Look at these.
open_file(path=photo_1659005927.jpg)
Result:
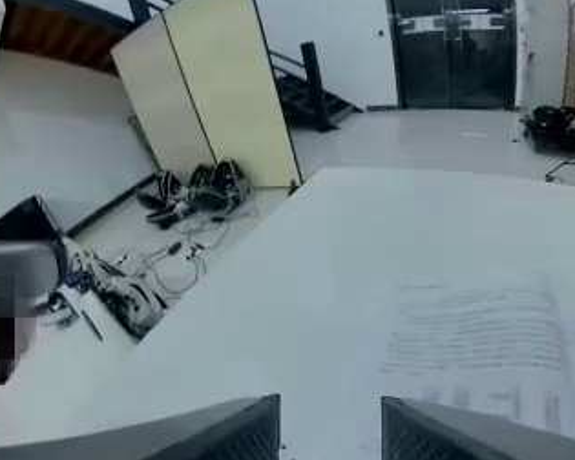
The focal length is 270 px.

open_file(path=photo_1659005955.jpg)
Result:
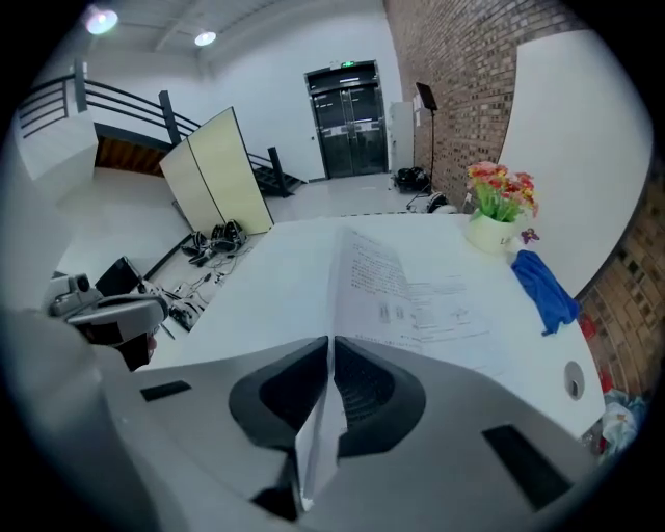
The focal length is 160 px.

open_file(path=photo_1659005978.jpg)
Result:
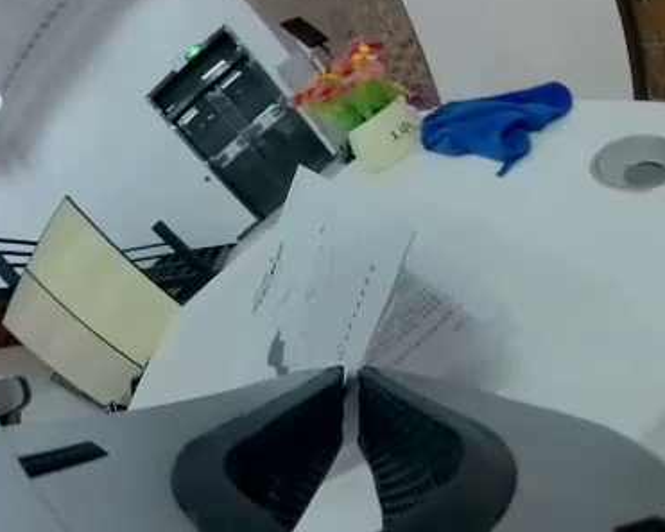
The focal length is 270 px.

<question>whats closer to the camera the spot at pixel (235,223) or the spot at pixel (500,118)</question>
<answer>spot at pixel (500,118)</answer>
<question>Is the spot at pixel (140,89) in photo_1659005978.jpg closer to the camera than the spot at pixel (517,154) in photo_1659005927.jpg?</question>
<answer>No</answer>
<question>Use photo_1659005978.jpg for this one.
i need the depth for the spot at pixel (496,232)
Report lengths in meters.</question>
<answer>0.16</answer>
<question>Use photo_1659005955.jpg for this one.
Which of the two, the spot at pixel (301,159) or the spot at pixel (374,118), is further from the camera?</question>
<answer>spot at pixel (301,159)</answer>
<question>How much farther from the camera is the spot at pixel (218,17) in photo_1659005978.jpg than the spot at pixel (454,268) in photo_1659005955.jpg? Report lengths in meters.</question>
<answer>3.18</answer>
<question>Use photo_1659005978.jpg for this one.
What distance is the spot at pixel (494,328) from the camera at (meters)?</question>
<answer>0.13</answer>
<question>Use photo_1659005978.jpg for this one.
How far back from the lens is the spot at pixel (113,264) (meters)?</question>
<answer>1.92</answer>
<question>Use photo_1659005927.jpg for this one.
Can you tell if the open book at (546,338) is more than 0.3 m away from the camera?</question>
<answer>No</answer>
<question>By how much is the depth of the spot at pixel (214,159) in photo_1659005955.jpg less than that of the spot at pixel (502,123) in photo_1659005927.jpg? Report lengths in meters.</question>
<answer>1.40</answer>
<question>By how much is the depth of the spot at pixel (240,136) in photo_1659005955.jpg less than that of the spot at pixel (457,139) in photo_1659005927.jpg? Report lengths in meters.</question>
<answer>1.33</answer>
